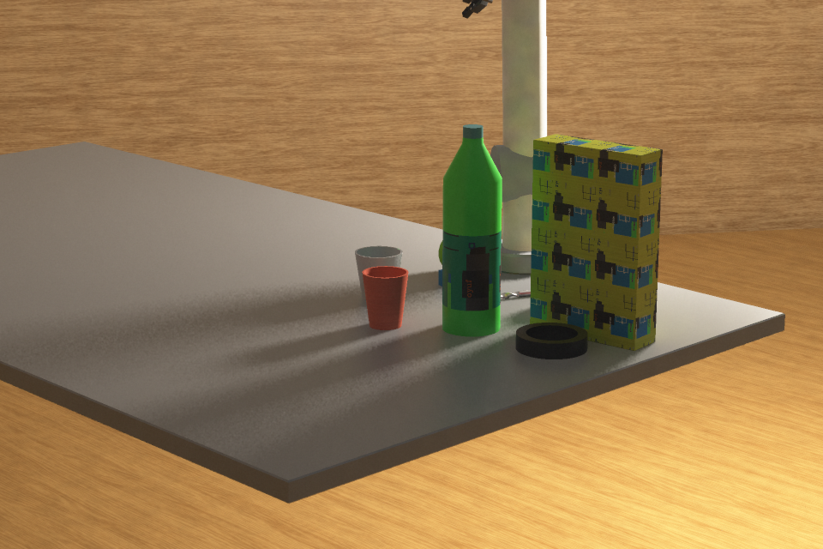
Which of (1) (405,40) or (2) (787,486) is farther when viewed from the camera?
(1) (405,40)

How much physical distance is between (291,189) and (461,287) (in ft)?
11.418

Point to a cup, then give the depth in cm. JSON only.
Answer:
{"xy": [385, 296], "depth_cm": 274.7}

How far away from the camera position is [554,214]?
2709 millimetres

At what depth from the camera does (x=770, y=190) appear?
646.2 centimetres

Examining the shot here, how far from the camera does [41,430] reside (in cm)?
451.5

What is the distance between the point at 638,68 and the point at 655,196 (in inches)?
145.23

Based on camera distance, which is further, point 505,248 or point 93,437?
point 93,437

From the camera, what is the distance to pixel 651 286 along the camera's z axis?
2676 mm

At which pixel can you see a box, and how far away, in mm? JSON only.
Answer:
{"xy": [596, 238], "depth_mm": 2670}

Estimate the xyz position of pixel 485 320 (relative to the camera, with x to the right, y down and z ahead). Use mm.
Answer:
(111, 69, 2736)

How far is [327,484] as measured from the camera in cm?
222.5

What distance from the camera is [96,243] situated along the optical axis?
10.763ft

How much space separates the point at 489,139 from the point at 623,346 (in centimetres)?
359.7

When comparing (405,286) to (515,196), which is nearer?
(405,286)

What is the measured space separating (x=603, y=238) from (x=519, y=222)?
427 millimetres

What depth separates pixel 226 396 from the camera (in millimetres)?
2473

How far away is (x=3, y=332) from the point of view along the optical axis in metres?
2.757

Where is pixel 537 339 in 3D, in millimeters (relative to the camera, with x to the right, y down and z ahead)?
(183, 94, 2645)
